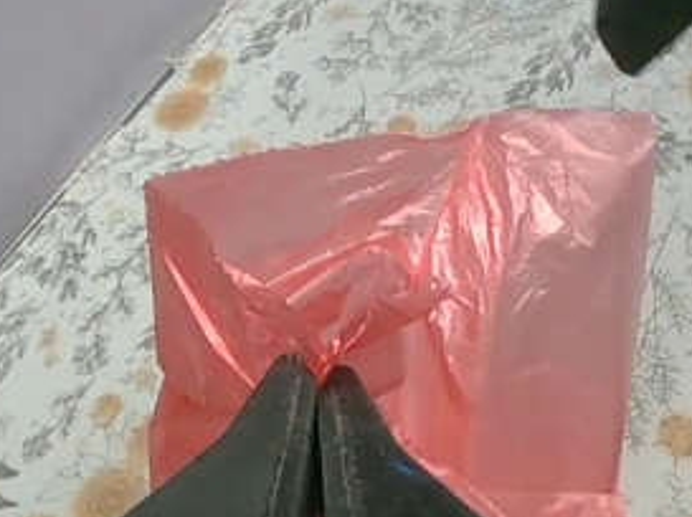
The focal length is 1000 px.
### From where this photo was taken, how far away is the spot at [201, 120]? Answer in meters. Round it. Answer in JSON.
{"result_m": 0.69}

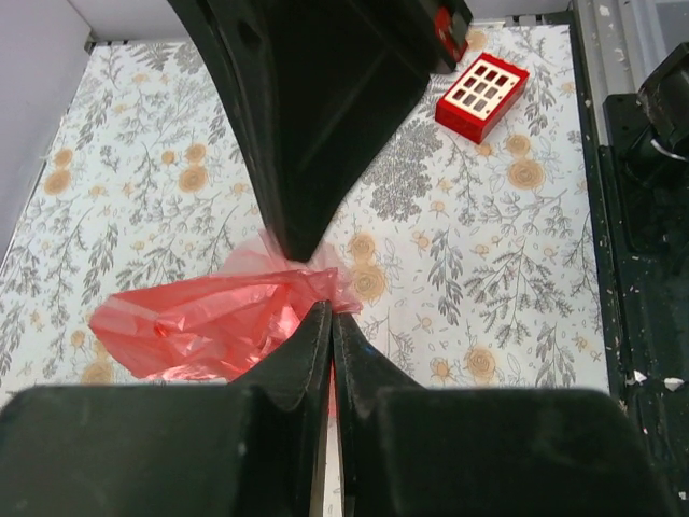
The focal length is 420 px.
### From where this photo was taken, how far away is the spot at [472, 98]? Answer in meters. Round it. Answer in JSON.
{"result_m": 0.49}

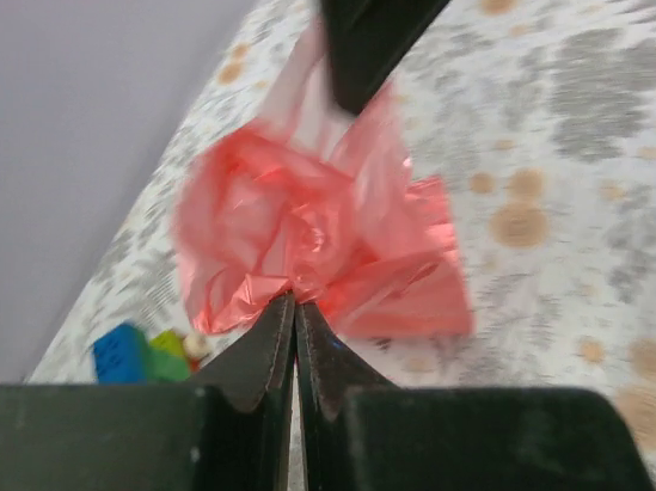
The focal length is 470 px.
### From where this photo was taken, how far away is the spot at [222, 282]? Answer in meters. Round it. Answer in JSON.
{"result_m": 0.14}

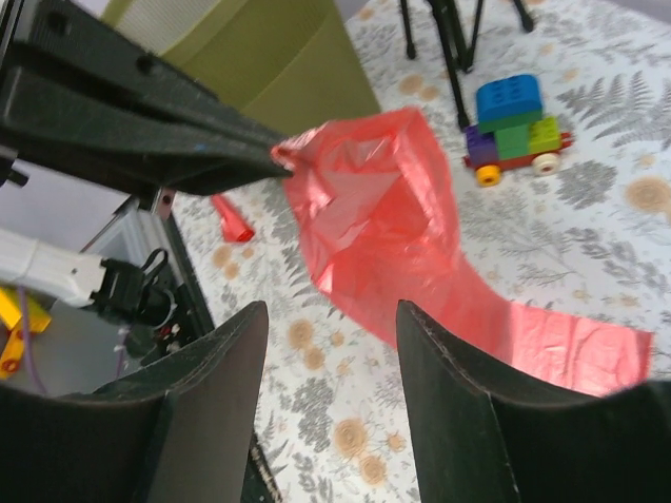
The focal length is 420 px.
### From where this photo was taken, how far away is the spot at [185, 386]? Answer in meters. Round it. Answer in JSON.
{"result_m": 0.07}

